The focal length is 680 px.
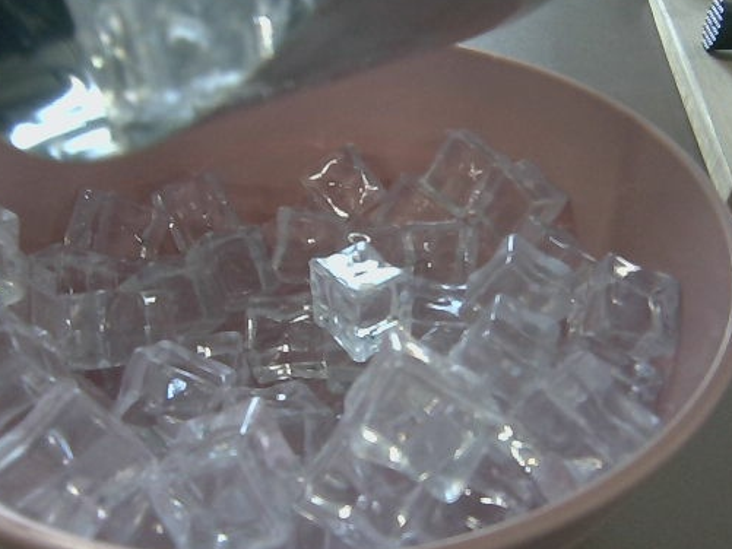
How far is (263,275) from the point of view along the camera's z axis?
22.7 cm

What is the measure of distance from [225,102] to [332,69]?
1.01 inches

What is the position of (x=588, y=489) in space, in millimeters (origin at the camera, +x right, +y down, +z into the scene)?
(36, 35, 108)

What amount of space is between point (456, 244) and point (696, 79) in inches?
10.94

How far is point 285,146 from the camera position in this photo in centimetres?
25.3

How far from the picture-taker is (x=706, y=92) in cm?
39.6

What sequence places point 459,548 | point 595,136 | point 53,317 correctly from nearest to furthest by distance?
point 459,548 → point 53,317 → point 595,136

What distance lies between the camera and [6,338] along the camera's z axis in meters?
0.15

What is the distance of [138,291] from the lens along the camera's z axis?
0.667ft

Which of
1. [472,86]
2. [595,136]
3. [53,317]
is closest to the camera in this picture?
[53,317]

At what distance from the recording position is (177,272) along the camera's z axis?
21.3cm

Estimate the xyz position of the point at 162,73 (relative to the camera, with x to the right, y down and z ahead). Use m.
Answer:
(-0.046, -0.046, 0.156)

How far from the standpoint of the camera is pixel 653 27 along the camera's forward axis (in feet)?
1.71

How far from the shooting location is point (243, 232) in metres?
0.23

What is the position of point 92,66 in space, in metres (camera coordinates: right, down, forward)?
(-0.063, -0.048, 0.159)

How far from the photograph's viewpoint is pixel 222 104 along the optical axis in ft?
0.51

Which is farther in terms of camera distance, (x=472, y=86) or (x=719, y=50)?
(x=719, y=50)

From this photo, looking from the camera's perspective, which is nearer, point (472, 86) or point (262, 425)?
point (262, 425)

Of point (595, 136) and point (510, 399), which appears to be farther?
point (595, 136)

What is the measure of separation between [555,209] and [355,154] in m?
0.08

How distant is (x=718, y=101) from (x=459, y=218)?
0.807 ft

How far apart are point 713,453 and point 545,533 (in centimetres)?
14.8

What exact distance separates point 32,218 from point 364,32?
0.392ft
